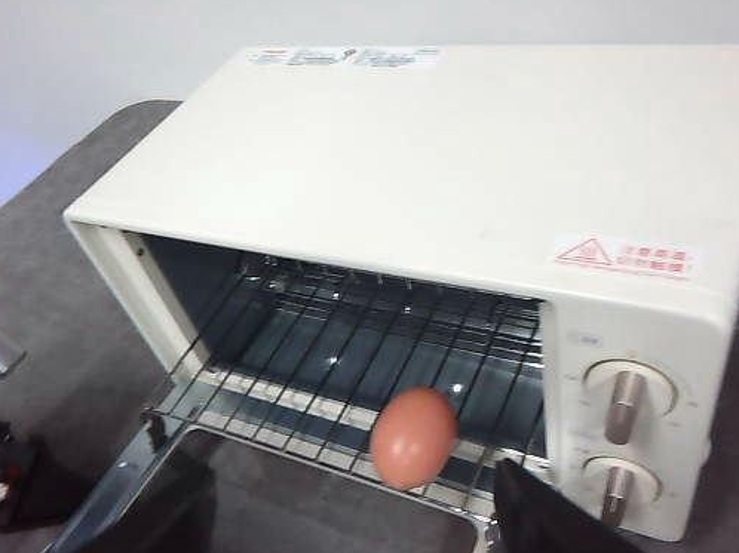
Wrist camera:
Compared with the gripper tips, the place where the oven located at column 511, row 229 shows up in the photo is higher.
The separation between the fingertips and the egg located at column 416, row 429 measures 0.24m.
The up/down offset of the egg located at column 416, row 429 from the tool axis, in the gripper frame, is 0.11m down.
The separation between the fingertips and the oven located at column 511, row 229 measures 0.20m.
